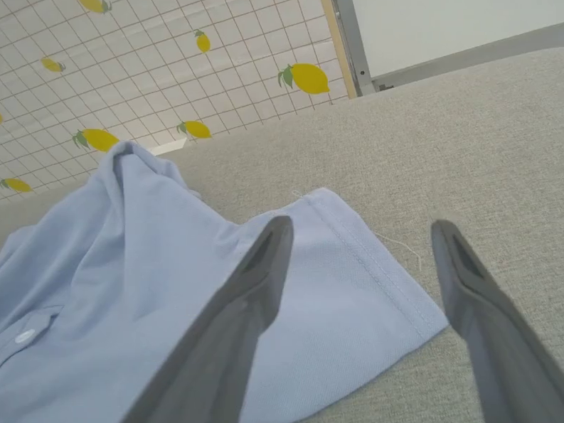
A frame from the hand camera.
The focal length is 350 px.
distance from camera to point (x=55, y=216): 28.6 cm
foreground pick, point (x=488, y=143) vs point (x=299, y=305): point (x=299, y=305)
Euclidean point (x=55, y=216)–point (x=424, y=87): 35.0 cm
point (x=424, y=87) depth: 35.1 cm
camera depth of point (x=354, y=311): 19.6 cm
